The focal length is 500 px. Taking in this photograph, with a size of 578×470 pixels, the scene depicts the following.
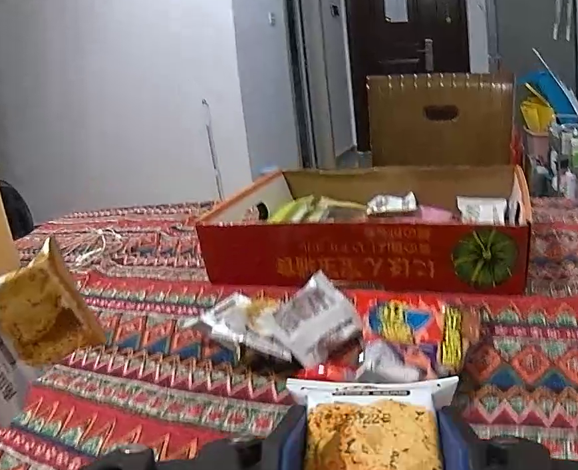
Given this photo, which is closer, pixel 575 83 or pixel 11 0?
pixel 575 83

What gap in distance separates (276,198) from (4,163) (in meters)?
4.110

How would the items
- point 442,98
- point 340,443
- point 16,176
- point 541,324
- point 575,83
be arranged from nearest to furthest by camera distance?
point 340,443, point 541,324, point 442,98, point 575,83, point 16,176

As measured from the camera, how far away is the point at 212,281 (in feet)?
1.682

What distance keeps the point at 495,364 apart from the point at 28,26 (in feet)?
13.419

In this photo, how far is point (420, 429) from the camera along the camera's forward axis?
0.113m

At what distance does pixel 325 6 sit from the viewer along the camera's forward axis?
4105 mm

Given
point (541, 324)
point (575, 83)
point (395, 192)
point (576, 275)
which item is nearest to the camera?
point (541, 324)

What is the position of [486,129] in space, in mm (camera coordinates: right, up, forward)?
(478, 273, 1143)

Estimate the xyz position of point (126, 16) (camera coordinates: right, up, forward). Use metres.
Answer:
(-1.108, 1.437, 2.914)

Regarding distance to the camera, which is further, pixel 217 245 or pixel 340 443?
pixel 217 245

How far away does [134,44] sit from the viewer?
2.957 meters

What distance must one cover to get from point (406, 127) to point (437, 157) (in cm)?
11.2

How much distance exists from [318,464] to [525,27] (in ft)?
9.929

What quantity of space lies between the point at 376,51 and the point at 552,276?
4486mm

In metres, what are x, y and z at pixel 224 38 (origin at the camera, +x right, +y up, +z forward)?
(-0.409, 1.154, 2.741)

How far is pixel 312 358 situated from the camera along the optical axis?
0.332 meters

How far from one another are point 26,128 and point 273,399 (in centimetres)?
405.1

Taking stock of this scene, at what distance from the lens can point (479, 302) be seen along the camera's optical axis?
15.46 inches

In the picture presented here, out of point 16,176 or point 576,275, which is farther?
point 16,176

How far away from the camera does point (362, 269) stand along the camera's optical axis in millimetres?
438

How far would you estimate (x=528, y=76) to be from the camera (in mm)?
2383

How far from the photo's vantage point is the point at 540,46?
2.497 m
